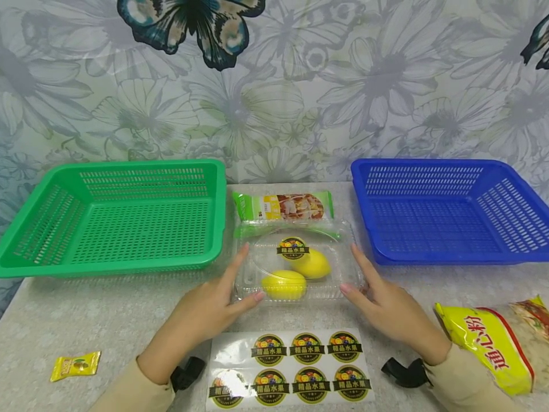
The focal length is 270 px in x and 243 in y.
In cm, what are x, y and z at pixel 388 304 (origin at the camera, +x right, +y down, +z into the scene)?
(15.8, 15.2, 38.0)

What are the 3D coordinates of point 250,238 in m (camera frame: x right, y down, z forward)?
(-0.049, 0.073, 0.549)

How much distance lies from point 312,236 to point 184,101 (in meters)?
0.38

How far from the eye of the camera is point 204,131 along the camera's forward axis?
1.851ft

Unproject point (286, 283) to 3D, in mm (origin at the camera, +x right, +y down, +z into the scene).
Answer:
(21, 147, 467)

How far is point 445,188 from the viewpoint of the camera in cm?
63.0

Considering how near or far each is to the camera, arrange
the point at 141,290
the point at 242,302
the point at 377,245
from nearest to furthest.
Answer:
the point at 242,302 < the point at 141,290 < the point at 377,245

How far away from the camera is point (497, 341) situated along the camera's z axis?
405mm

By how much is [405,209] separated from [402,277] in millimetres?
184

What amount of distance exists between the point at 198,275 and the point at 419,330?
36.4 centimetres

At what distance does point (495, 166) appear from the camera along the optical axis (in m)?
0.58

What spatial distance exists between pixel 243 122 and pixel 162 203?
26.9cm

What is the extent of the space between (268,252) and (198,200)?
211 mm

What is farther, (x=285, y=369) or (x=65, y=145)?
(x=65, y=145)

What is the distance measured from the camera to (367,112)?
518 mm

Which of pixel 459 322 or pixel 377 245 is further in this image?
pixel 377 245

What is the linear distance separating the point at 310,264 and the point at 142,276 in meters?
0.31

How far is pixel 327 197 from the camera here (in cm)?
62.1

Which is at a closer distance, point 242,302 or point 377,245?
point 242,302

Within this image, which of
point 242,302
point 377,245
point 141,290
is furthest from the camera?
point 377,245

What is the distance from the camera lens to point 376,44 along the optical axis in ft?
1.37

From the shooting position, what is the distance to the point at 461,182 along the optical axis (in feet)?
2.05

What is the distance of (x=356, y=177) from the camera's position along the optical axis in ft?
1.80
